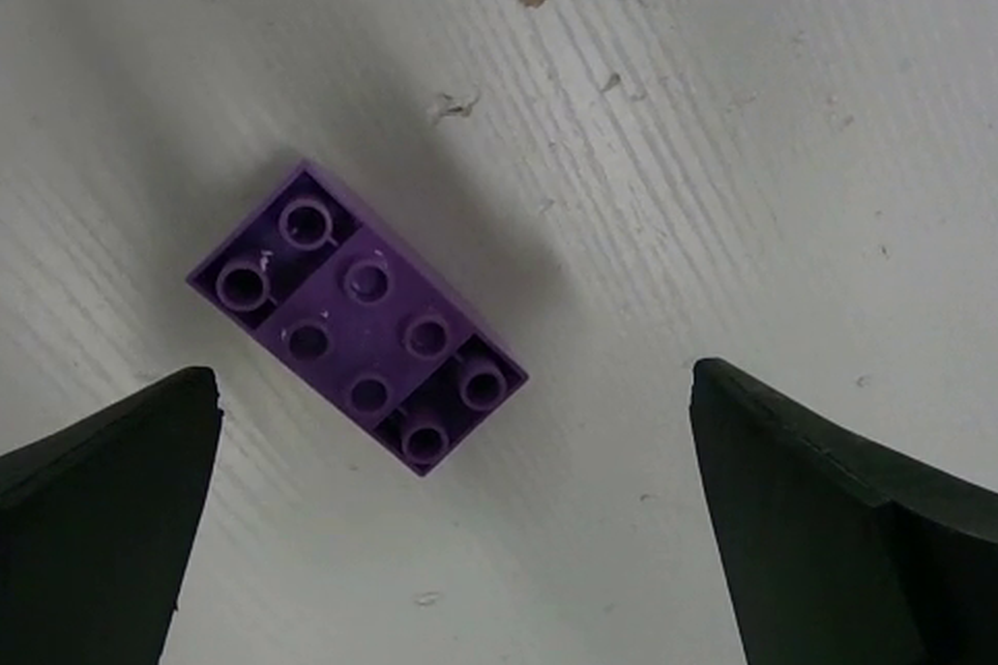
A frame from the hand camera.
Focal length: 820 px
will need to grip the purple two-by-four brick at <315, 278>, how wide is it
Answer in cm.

about 3.2 cm

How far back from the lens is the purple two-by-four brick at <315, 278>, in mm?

about 150 mm

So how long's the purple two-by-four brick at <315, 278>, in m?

about 0.061 m

